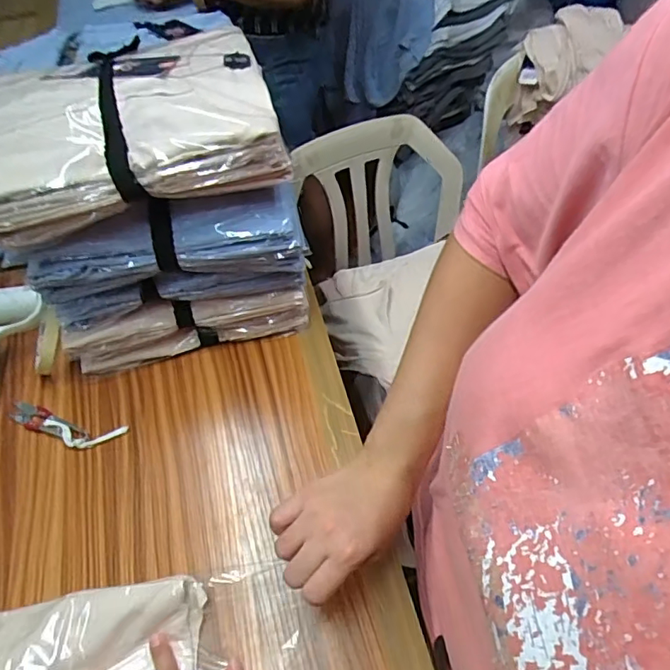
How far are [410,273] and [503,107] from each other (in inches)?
19.38

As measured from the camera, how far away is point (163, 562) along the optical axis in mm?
447

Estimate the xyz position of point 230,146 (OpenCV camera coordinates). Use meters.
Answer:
(-0.082, -0.148, 0.415)

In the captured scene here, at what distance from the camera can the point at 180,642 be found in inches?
16.22

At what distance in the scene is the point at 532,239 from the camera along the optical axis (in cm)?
35.3

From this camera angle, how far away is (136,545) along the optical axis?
45.8cm

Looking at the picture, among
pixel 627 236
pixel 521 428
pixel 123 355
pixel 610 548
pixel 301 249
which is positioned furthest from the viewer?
pixel 123 355

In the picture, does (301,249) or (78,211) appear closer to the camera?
(78,211)

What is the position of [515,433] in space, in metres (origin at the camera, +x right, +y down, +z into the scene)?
(0.079, 0.044, 0.227)

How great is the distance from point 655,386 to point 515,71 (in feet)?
3.795

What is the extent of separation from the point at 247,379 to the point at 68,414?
0.192m

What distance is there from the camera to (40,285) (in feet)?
1.555

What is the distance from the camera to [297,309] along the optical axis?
1.912 feet

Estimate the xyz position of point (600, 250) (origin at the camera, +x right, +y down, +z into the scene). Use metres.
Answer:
(0.105, -0.033, 0.210)

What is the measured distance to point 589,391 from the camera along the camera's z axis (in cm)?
20.4

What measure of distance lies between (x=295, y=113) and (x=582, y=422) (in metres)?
1.147

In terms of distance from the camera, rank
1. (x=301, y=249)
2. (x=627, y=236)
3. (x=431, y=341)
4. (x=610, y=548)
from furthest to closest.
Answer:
(x=301, y=249), (x=431, y=341), (x=627, y=236), (x=610, y=548)

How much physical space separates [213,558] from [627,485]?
374 millimetres

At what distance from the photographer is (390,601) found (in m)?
0.437

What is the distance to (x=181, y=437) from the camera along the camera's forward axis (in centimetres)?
52.6

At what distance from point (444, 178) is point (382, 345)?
421mm

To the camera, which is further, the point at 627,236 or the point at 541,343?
the point at 541,343
